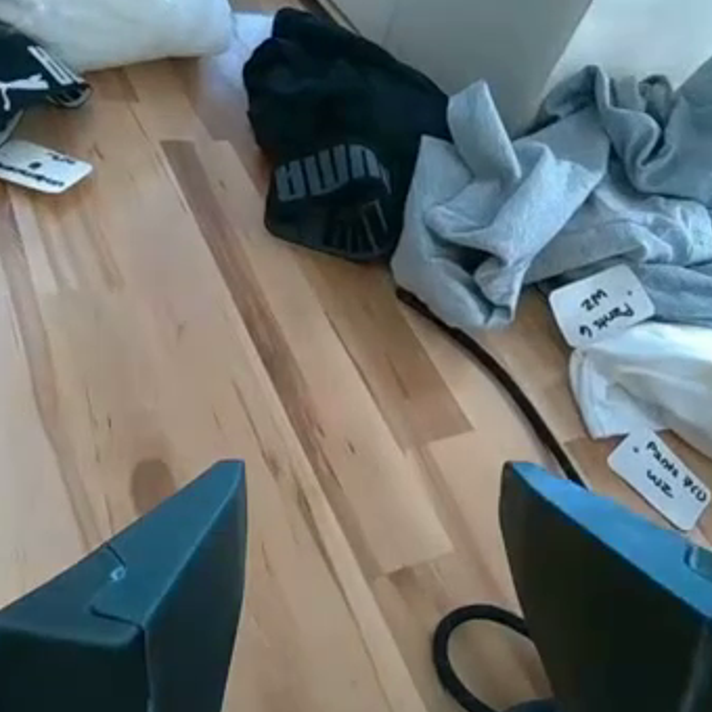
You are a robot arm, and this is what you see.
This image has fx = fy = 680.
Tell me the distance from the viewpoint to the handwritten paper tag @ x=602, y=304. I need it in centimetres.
37.0 centimetres.
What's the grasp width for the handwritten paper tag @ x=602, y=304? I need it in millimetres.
34 millimetres.
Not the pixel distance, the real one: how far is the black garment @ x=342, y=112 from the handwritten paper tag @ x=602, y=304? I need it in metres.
0.180 metres.
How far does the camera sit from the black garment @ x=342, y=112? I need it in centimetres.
38.3 centimetres.
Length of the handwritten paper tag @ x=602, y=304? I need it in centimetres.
4.9 centimetres.
